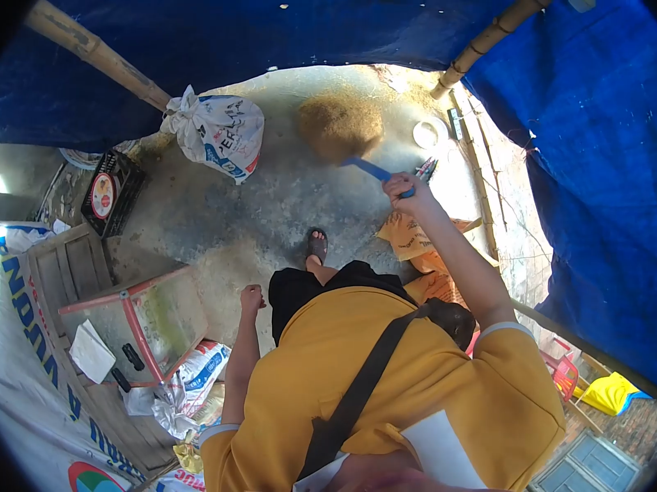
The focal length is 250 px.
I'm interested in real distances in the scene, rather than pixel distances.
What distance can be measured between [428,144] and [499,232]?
735 mm

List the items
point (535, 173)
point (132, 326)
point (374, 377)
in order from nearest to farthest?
point (374, 377) < point (132, 326) < point (535, 173)

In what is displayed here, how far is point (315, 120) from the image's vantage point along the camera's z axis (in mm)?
1144

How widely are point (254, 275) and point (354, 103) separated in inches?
41.23

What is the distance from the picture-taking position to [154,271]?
4.116 feet

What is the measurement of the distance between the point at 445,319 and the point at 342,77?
133.4 cm

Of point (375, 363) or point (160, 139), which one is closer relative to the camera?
point (375, 363)

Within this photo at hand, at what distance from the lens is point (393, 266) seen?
1373 millimetres

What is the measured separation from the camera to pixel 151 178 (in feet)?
3.776

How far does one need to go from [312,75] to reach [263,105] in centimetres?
31.8

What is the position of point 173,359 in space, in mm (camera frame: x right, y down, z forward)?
(-685, 496, 873)

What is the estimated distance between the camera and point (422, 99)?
1.236 metres

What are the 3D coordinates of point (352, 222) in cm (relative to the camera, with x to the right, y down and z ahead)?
(12.3, -11.8, 128.8)

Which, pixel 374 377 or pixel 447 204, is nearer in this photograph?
pixel 374 377

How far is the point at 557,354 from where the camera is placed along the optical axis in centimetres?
173.5

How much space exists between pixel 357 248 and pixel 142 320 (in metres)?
1.107

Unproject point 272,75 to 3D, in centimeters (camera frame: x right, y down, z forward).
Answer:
(-31.7, -93.3, 113.1)

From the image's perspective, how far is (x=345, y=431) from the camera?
0.529 ft

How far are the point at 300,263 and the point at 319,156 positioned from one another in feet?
1.819

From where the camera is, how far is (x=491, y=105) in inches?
31.58

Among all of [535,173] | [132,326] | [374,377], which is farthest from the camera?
[535,173]

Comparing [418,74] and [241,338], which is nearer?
[241,338]

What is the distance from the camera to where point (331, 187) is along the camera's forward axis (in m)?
1.267
